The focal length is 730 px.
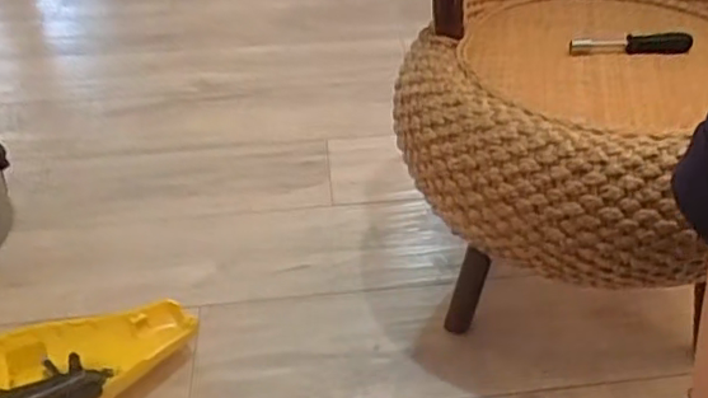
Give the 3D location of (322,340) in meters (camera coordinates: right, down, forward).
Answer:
(-0.038, 0.182, 0.932)

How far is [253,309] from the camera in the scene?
0.988 metres

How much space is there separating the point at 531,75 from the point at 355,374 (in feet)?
1.351

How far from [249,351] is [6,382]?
0.905 feet

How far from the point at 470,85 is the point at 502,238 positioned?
166 millimetres

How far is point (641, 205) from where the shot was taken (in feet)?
2.173

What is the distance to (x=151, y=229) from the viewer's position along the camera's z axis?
3.762 ft

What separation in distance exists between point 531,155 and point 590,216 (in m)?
0.081

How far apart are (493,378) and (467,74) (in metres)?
0.366

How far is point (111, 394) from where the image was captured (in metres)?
0.809

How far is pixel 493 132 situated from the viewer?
719 mm

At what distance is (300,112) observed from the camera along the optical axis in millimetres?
1445

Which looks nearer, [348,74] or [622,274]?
[622,274]

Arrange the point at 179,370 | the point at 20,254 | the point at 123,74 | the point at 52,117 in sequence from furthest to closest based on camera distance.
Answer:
the point at 123,74 > the point at 52,117 > the point at 20,254 > the point at 179,370

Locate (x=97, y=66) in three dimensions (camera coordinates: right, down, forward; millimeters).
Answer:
(-507, -260, 1551)

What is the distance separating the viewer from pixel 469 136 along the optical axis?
0.738 meters

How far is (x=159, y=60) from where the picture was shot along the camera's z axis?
5.216 feet

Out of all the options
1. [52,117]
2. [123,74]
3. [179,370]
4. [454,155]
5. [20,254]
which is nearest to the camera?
[454,155]

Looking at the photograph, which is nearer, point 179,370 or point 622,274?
point 622,274

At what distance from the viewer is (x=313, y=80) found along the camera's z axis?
60.06 inches

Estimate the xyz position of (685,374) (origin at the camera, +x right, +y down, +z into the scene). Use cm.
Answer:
(41.4, 21.9, 85.8)

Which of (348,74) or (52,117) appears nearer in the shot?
(52,117)

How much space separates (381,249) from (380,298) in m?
0.104
